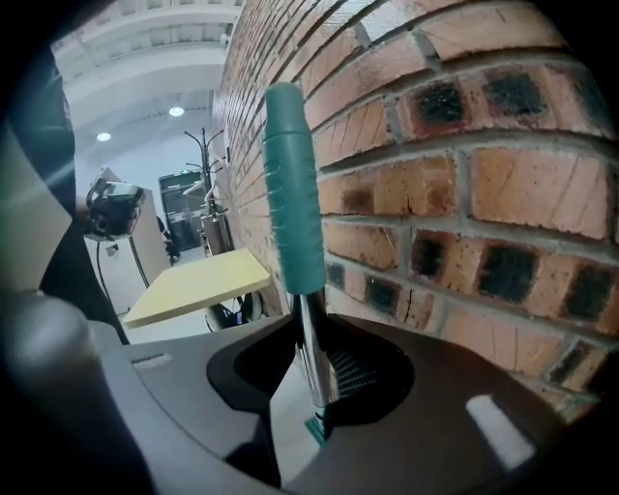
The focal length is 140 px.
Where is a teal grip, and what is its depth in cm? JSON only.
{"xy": [286, 145], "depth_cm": 6.5}
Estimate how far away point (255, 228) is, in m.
0.615
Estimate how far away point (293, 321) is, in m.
0.097
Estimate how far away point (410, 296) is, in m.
0.125
